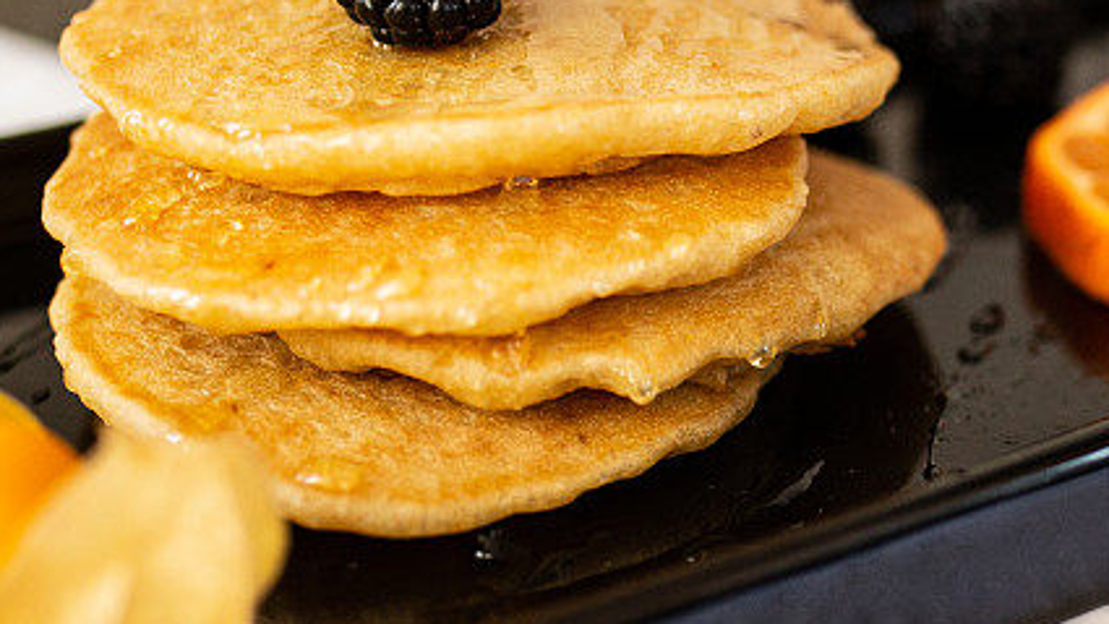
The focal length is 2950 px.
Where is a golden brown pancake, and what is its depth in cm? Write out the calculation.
Pixel: (481, 92)
Edge pixels: (82, 77), (896, 61)
Span in the image = sqrt((896 - 82)^2 + (77 - 61)^2) = 814 px
True span ≈ 8.4 cm
Depth = focal length * true span / span in the image = 2950 * 8.4 / 814 = 30.4 cm
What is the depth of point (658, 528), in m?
0.299
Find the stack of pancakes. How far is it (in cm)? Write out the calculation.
Pixel: (468, 220)
Edge pixels: (69, 259), (906, 189)
Span in the image = sqrt((906 - 69)^2 + (259 - 189)^2) = 840 px
True span ≈ 8.5 cm
Depth = focal length * true span / span in the image = 2950 * 8.5 / 840 = 29.9 cm
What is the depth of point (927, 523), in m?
0.278
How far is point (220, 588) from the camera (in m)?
0.257
